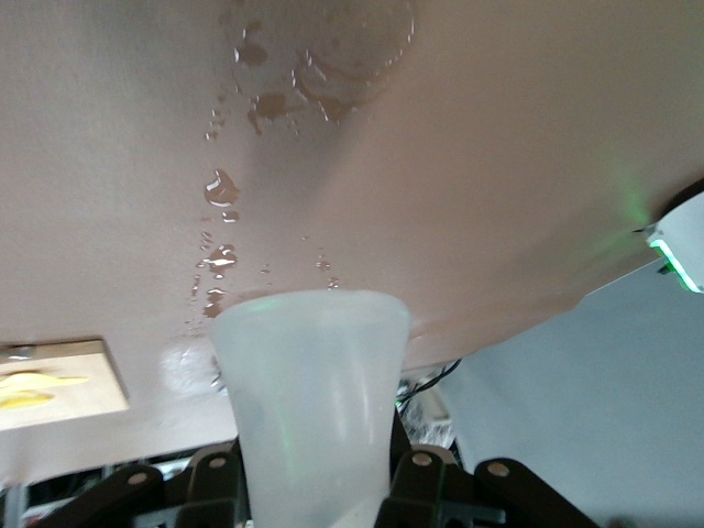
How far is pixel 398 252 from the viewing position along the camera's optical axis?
440 millimetres

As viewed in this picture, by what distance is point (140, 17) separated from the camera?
6.77 inches

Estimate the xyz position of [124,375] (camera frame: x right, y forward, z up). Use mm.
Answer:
(-331, 608, -158)

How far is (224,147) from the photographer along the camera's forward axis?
0.817 ft

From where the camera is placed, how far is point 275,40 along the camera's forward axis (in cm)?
19.5

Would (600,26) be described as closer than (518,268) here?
Yes

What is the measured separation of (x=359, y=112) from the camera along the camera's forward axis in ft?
0.81

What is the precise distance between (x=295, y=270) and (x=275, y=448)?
303 millimetres

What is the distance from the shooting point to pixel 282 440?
125 millimetres

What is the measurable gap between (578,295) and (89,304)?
2.604 feet

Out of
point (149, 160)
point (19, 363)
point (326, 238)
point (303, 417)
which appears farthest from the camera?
point (19, 363)

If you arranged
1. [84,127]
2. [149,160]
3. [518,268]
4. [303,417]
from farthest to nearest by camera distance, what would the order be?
[518,268] → [149,160] → [84,127] → [303,417]

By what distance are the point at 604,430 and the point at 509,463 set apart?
1.63m

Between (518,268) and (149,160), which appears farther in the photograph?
(518,268)

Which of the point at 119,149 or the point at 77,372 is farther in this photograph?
the point at 77,372

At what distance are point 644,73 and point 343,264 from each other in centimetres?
28.5

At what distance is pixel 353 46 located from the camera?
20.7cm

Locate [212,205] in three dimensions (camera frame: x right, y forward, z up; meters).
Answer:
(-0.099, 0.296, 0.042)

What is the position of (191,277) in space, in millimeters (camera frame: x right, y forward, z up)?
(-148, 387, -11)

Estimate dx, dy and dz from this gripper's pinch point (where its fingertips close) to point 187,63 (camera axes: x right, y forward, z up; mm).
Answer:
(-66, 31, 153)

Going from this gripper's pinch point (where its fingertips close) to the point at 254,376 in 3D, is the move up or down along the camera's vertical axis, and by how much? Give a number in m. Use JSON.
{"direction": "up", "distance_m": 0.026}

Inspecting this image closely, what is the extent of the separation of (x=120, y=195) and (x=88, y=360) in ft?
0.96

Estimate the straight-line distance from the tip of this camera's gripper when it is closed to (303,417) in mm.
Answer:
42

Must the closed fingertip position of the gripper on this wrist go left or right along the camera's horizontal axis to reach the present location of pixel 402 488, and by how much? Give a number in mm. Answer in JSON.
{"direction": "right", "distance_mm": 22}

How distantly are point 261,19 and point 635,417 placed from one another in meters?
1.60

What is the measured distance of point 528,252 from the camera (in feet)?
1.74

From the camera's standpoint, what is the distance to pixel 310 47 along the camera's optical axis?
202 mm
